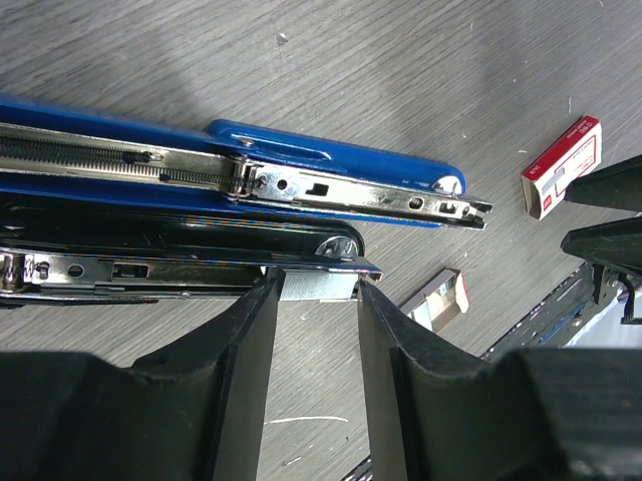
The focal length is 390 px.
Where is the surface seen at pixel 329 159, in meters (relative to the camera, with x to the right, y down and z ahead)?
(0.004, -0.036, 0.173)

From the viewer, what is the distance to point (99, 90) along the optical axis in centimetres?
12.5

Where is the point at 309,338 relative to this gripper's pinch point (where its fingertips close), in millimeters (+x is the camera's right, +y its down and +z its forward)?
(-5, 38, 75)

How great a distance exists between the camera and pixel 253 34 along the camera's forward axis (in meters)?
0.142

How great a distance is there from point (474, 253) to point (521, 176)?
6.0cm

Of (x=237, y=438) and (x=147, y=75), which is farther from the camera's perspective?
(x=147, y=75)

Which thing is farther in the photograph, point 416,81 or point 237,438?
point 416,81

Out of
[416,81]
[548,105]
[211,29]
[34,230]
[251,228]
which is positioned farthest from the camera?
[548,105]

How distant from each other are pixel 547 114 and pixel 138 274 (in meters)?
0.261

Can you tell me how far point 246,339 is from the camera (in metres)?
0.090

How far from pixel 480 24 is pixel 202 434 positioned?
0.218 meters

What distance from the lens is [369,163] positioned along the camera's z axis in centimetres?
18.6

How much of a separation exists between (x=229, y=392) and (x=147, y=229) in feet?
0.262

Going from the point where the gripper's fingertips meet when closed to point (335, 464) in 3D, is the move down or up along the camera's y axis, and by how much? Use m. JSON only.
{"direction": "down", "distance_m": 0.153}

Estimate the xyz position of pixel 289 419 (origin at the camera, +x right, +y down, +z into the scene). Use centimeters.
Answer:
(-2.0, 11.1, 24.6)

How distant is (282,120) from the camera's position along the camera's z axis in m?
0.162

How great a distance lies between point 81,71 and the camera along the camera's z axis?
12.1 centimetres

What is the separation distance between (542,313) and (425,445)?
0.379 meters

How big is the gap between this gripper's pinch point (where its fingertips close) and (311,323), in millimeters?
77

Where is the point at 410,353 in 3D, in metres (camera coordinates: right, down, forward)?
(0.018, 0.022, 0.079)

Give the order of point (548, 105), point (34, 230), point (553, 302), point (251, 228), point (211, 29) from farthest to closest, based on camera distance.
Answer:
point (553, 302)
point (548, 105)
point (251, 228)
point (211, 29)
point (34, 230)

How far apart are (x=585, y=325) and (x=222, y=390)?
500 mm

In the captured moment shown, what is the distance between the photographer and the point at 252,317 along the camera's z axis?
102 millimetres

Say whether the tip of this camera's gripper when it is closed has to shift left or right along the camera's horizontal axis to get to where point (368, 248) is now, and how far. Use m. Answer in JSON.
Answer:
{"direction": "right", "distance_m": 0.029}

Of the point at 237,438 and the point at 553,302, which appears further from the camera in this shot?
the point at 553,302

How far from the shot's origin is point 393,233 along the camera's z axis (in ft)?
0.740

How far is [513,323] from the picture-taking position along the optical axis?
0.357 m
